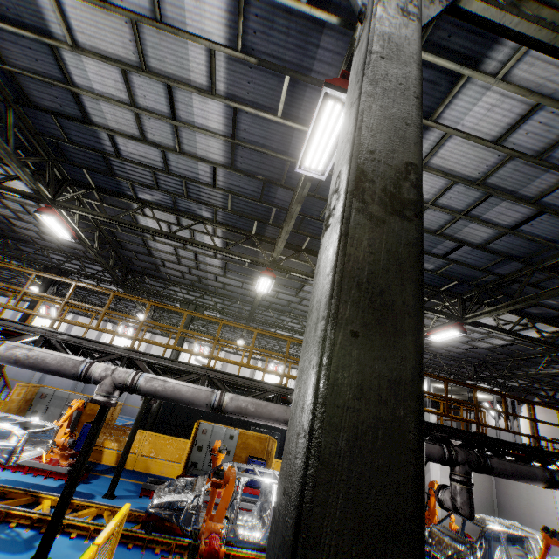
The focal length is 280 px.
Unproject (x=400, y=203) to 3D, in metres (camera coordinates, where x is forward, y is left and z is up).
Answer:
(1.45, -0.63, 0.40)

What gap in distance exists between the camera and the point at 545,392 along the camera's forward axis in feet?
62.1

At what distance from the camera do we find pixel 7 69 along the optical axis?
6.29 meters

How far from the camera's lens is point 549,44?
3.25 metres

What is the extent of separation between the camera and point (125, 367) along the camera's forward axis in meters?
6.91

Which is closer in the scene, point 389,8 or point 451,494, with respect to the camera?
point 389,8

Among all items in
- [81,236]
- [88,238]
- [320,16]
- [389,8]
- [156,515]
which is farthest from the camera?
[88,238]

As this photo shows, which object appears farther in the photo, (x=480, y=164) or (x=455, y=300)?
(x=455, y=300)

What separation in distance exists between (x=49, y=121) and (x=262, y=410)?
941cm

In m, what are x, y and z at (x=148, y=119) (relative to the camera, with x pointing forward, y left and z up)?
(6.77, 3.16, 3.88)

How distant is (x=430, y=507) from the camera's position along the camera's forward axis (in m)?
11.0

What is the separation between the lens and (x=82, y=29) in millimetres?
5270

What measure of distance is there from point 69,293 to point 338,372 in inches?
334

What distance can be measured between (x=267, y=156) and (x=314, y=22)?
9.51ft

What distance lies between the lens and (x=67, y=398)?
44.9ft

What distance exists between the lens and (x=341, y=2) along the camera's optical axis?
4.18m

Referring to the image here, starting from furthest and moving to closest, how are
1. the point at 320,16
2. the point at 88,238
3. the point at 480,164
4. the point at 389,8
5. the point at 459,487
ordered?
1. the point at 88,238
2. the point at 459,487
3. the point at 480,164
4. the point at 320,16
5. the point at 389,8

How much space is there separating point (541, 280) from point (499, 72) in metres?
7.62

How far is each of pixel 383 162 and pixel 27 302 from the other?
3732 cm

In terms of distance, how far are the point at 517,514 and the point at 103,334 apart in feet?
110

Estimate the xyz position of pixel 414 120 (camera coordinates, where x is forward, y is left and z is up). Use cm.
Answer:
(175, -85, 100)

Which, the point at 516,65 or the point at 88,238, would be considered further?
the point at 88,238

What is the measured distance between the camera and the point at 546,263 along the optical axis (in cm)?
815
